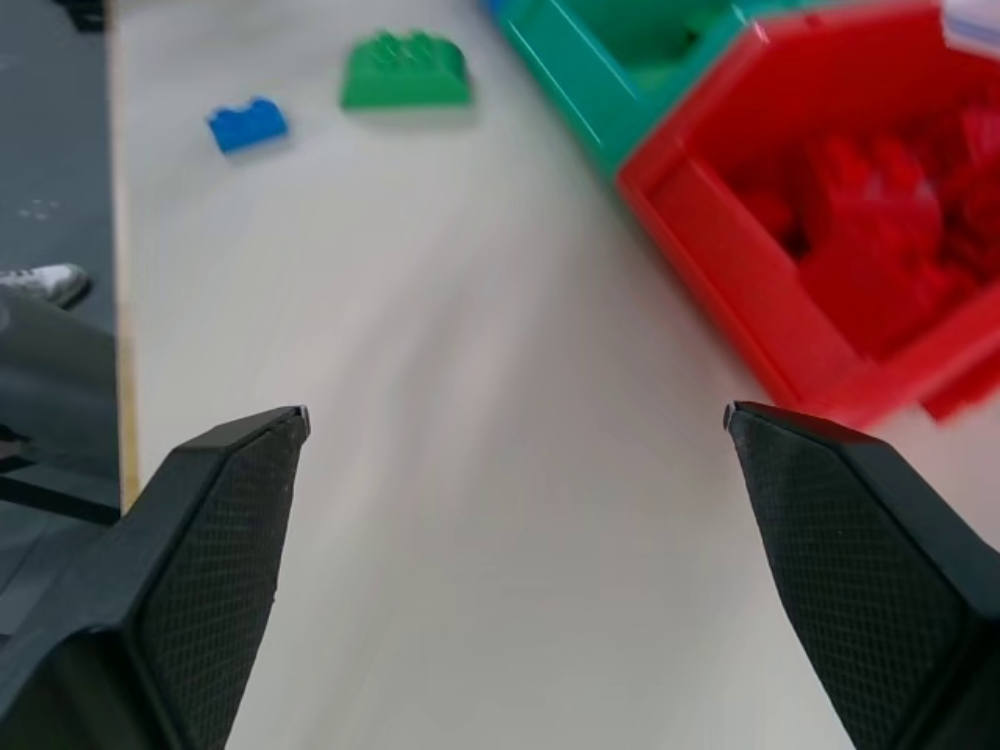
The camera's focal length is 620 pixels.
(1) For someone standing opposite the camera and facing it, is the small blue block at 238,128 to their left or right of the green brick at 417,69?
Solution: right
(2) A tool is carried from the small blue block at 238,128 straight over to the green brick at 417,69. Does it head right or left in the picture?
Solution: right
